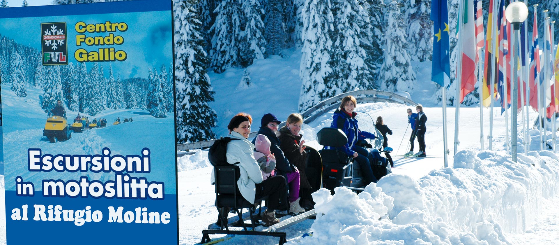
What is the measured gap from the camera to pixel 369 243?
12.8ft

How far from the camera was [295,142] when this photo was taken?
6141 millimetres

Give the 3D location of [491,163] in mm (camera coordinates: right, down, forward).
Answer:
(3071, 588, 7531)

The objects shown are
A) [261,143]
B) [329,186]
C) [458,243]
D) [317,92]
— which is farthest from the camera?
[317,92]

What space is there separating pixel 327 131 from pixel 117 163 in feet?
10.7

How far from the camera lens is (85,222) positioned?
407cm

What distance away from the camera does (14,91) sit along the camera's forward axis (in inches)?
161

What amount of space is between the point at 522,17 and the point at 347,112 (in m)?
3.94

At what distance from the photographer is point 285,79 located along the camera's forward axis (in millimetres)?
44344

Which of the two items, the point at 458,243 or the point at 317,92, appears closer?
the point at 458,243

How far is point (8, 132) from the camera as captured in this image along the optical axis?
13.7ft

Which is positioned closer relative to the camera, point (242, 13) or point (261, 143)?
point (261, 143)

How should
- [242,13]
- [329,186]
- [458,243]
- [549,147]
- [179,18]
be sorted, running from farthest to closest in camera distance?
[242,13] → [179,18] → [549,147] → [329,186] → [458,243]

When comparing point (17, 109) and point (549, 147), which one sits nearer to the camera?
point (17, 109)

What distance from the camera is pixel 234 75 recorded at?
45438 millimetres

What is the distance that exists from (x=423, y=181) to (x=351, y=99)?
2.04 meters

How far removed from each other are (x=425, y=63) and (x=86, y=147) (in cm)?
4618

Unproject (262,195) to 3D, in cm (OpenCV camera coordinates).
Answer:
(-18, 74, 528)

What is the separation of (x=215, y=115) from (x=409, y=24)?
77.4ft

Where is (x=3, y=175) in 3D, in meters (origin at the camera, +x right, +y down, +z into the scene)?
(-6.23, 1.20, 11.74)

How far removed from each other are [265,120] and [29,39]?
2.48 m

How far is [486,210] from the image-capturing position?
5918 millimetres

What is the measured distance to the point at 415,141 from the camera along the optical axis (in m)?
20.4
